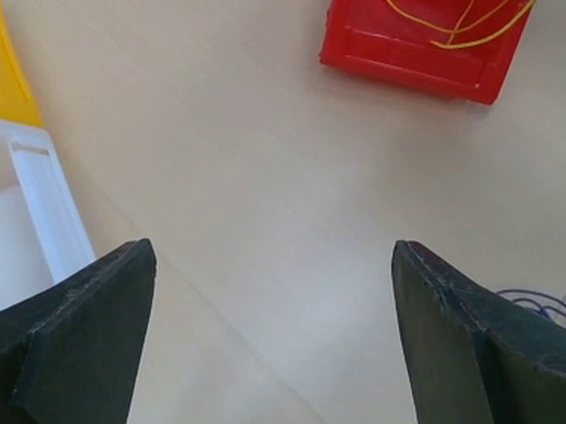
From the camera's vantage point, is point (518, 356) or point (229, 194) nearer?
point (518, 356)

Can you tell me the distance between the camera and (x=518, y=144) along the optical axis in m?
0.40

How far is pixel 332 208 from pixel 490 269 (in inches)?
4.15

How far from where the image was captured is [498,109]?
16.20 inches

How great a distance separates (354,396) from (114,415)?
8.82 inches

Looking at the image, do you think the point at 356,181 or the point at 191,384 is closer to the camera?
the point at 191,384

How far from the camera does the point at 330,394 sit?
322mm

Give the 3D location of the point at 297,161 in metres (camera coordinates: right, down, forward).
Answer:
(0.010, -0.032, 0.378)

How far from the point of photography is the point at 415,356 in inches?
4.90

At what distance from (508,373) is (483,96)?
33.7 cm

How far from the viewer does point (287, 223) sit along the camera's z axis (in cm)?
36.0

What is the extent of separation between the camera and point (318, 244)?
357 millimetres

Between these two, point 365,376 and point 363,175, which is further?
point 363,175

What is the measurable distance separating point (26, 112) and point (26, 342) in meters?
0.28

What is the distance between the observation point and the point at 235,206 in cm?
36.1

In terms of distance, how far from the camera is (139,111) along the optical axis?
380mm

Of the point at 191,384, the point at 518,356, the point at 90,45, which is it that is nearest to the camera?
the point at 518,356

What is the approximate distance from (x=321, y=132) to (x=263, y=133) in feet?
0.13

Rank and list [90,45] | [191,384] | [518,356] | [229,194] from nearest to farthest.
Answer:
[518,356] → [191,384] → [229,194] → [90,45]

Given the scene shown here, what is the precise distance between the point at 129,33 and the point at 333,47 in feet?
0.47

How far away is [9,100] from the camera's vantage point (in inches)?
12.82

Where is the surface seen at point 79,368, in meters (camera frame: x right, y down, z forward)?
(-0.035, 0.027, 0.101)

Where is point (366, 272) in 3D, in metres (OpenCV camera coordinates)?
(0.050, 0.036, 0.353)
